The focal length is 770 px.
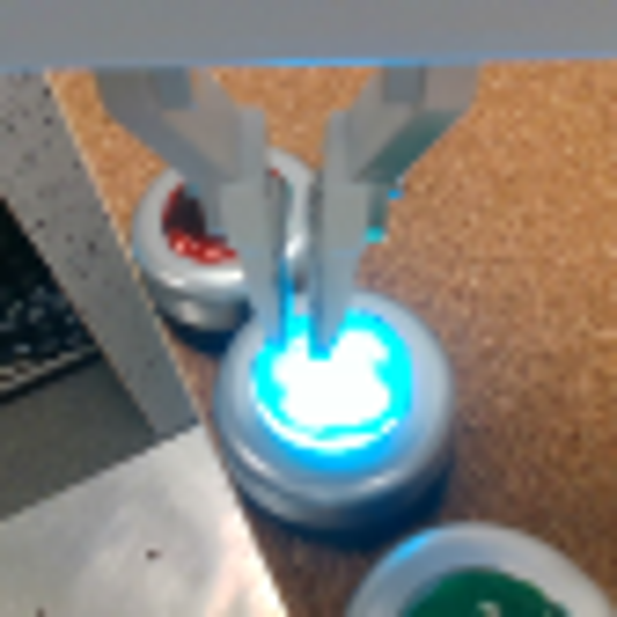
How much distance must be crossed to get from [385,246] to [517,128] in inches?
3.09

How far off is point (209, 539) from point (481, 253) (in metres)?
0.498

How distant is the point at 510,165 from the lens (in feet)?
0.985

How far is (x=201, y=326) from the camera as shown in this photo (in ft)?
0.828

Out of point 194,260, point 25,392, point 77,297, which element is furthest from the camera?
point 25,392

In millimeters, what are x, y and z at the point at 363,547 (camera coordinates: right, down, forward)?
(14, 68, 223)

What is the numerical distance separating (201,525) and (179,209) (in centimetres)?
51.1

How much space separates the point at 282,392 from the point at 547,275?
116 mm

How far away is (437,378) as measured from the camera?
0.208 m

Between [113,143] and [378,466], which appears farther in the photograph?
[113,143]

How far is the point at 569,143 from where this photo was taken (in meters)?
0.303

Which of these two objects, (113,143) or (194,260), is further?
(113,143)

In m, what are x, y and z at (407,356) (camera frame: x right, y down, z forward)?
(0.025, 0.012, 0.207)

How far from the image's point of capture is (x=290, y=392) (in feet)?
0.666

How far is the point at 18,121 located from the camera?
39.62 inches

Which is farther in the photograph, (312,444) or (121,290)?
(121,290)

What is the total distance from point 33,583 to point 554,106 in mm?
608

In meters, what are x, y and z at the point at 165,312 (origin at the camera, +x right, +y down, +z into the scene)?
(-0.051, 0.001, 0.259)

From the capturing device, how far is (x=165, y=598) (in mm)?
670

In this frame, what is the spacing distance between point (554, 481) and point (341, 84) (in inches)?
7.67

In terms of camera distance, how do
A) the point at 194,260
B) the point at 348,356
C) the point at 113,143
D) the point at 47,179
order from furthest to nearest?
the point at 47,179 → the point at 113,143 → the point at 194,260 → the point at 348,356

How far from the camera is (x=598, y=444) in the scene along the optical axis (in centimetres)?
23.3

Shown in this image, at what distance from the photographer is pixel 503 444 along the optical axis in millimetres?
236
